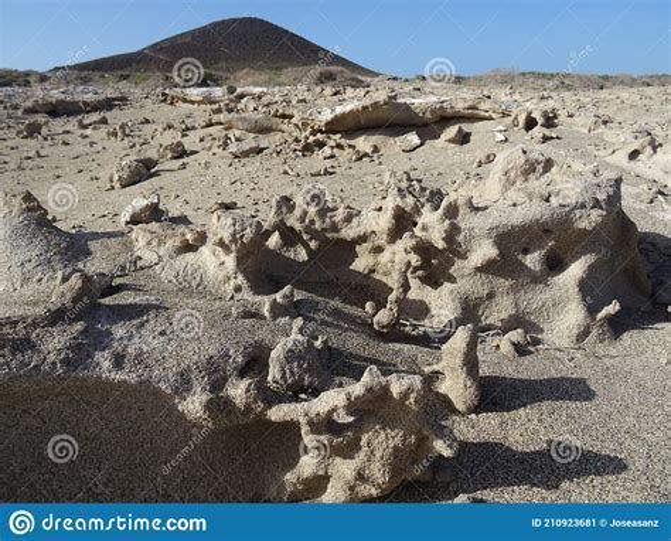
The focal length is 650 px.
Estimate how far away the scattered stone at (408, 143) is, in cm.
943.4
